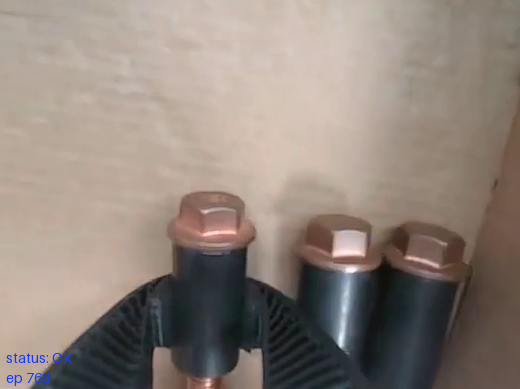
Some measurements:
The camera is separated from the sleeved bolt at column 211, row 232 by 102mm.
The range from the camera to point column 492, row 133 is 119mm.
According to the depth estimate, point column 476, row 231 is 123mm from the camera.
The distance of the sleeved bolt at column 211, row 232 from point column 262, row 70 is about 46mm.
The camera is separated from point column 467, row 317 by 122mm.
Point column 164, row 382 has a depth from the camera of 133mm.
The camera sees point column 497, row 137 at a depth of 119mm.
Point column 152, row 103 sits 121mm from the camera.
